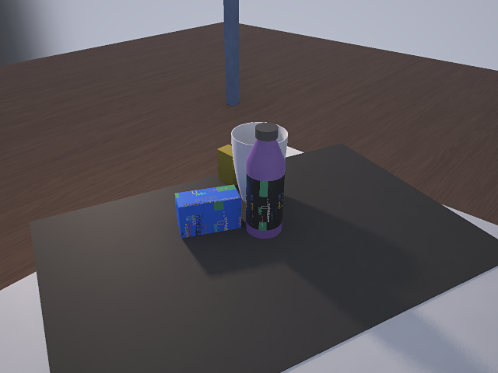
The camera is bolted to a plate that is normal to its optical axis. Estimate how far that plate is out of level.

58 degrees

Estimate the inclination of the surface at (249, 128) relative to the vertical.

1 degree

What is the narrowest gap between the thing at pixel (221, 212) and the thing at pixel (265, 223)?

0.7 cm

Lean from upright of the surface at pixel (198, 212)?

0 degrees

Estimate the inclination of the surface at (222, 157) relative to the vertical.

1 degree

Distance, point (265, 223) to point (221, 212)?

6.6 cm

